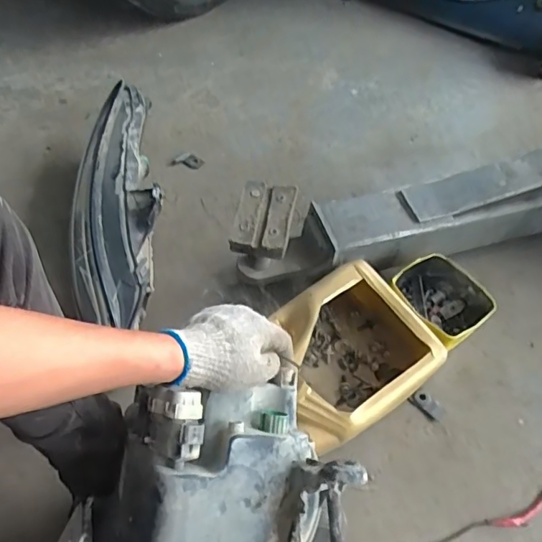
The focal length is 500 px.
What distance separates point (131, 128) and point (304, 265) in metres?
0.38

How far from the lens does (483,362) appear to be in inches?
33.81

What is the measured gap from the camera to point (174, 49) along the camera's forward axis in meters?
1.19

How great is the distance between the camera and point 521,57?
1329 mm

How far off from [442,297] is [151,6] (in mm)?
921

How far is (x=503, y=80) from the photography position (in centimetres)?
129.9

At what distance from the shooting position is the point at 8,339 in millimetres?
317

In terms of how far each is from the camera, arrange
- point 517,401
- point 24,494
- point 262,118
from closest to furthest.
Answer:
1. point 24,494
2. point 517,401
3. point 262,118

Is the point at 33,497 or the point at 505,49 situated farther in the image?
the point at 505,49

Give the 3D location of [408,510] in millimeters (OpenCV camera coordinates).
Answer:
(186, 332, 716)

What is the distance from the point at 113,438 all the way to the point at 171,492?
0.14 metres

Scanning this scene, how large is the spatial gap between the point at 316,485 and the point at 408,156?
2.735 ft

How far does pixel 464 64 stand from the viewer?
1307 millimetres

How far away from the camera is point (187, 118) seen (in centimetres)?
107.2

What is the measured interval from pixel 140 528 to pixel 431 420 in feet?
1.61

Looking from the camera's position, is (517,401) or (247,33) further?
(247,33)

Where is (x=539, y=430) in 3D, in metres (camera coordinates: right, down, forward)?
(0.398, 0.240, 0.803)

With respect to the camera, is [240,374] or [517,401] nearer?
[240,374]

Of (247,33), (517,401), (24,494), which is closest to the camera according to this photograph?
(24,494)

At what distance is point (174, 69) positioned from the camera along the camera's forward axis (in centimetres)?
116.7

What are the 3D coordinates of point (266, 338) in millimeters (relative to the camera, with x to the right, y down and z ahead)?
(-6, 66, 492)

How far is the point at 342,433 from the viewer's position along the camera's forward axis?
2.233 feet

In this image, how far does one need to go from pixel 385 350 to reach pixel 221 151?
51.8 cm
